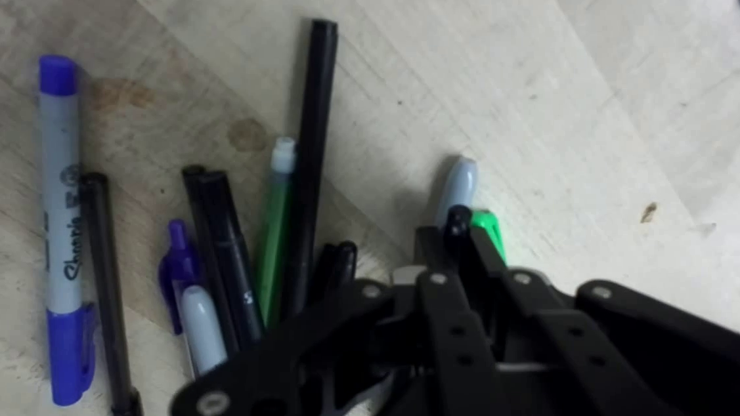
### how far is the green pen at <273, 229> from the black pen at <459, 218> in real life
They're about 0.064 metres apart.

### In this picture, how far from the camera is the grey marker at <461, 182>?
Depth: 0.164 metres.

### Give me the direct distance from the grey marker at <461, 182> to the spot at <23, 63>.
Around 0.139 metres.

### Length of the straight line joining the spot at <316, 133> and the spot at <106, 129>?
About 0.067 metres apart.

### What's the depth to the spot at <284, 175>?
The depth is 0.158 metres.

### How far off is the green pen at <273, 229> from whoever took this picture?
0.167 metres.

